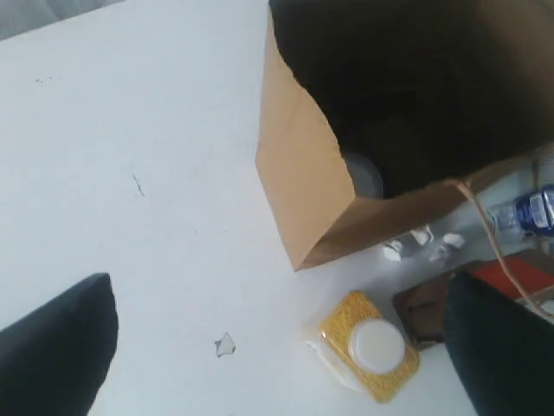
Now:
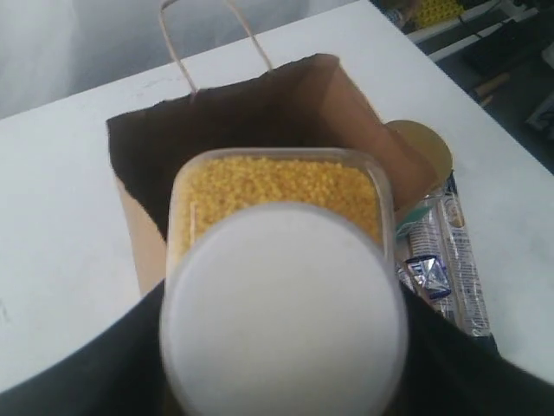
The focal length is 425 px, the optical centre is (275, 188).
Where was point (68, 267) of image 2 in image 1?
[189, 158]
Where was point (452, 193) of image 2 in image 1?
out of view
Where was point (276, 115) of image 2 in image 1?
[427, 12]
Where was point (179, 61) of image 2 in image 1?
out of view
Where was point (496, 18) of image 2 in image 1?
out of view
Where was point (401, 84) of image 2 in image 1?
out of view
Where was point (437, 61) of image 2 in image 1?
out of view
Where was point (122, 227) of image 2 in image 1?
[237, 125]
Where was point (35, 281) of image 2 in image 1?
[160, 168]
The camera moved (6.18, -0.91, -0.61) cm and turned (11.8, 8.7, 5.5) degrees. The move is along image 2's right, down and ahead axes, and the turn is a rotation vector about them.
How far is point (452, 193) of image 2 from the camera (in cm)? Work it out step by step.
Match in image 1: out of view, so can't triangulate
Depth by eye ≈ 62.2 cm
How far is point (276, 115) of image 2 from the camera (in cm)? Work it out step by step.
Match in image 1: (427, 12)
Lens distortion: small
Without the rotation = (427, 12) rotated by (-11.8, -8.7, -5.5) degrees = (339, 103)
Parallax in x = 339 - 276 = 63 px
Pixels from centre = 339 - 275 = 64 px
Depth = (focal length * move right - pixels from centre * move ahead) / parallax = (425 * 6.18 - 64 * (-0.61)) / 63 = (2626.5 - (-39.04)) / 63 = 2665.54 / 63 = 42.3 cm
